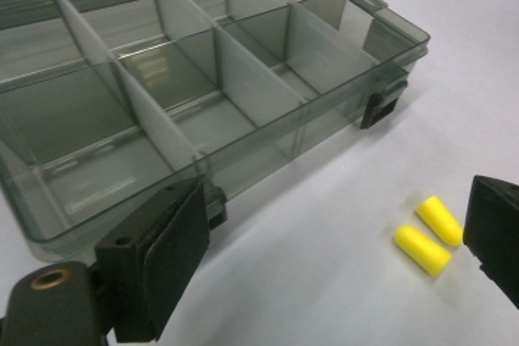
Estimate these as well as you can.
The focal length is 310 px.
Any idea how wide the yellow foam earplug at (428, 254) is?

1 centimeter

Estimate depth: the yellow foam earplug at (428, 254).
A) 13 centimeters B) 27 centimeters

A)

